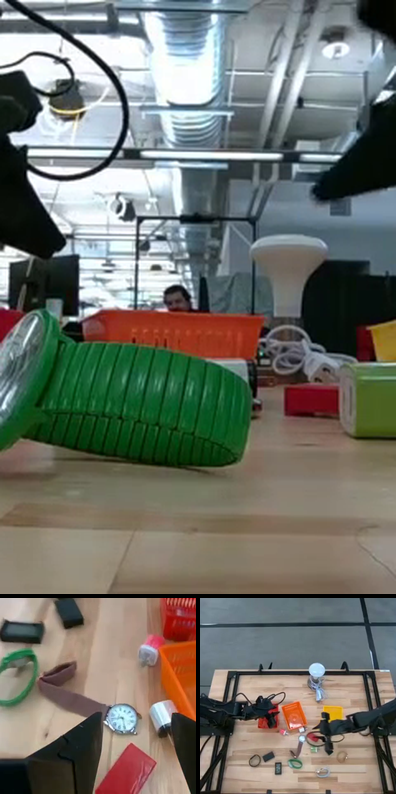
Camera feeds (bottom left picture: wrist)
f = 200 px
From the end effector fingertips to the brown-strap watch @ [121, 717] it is 13 cm.
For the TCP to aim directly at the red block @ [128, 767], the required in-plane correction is 0 cm to the left and 9 cm down.
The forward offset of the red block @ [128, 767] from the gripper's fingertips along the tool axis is 6 cm.
